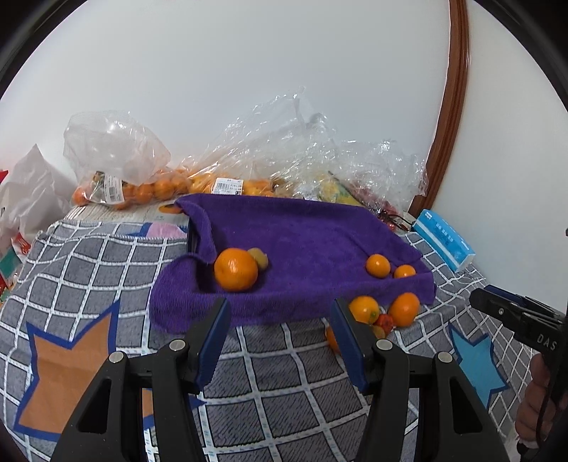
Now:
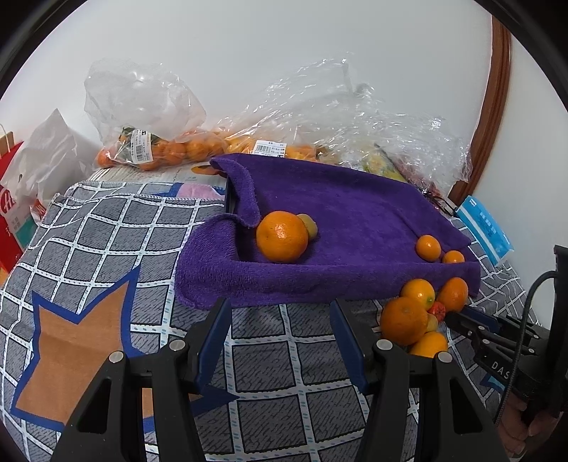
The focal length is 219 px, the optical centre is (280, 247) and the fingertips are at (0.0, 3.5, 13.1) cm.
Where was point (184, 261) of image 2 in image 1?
[155, 295]
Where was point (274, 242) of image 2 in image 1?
[228, 276]
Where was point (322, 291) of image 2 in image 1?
[271, 314]
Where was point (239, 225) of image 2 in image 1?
[199, 262]
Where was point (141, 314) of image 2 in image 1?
[124, 339]
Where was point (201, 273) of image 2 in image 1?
[170, 304]
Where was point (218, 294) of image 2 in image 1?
[185, 320]
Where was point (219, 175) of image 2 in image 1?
[184, 214]
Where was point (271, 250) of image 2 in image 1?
[226, 282]
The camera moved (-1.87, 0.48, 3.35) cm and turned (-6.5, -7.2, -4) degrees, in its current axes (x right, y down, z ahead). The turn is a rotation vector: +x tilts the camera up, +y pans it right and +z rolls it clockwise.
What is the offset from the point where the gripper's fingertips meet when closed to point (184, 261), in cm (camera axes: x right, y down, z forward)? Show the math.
Same point in image 1: (155, 295)
Lens distortion: too large to triangulate
Depth ≈ 13.5 cm
Right of the camera ≈ -6.4 cm
Down from the camera ≈ 0.9 cm
From the fingertips = (right, down, depth) - fingertips = (-6.4, 0.9, 13.5) - (0.0, 3.5, 13.1) = (-6.4, -2.6, 0.4) cm
Between the fingers? no
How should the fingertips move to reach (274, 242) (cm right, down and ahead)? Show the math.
Same point in image 1: (228, 276)
Lens distortion: too large to triangulate
Depth ≈ 16.8 cm
Right of the camera = (x - centre x) × depth / focal length = (274 - 280) × 16.8 / 219 = -0.5 cm
Down from the camera = (y - centre y) × depth / focal length = (242 - 247) × 16.8 / 219 = -0.4 cm
From the fingertips = (right, down, depth) - fingertips = (-0.5, -0.4, 16.8) - (0.0, 3.5, 13.1) = (-0.5, -3.9, 3.7) cm
Between the fingers? no
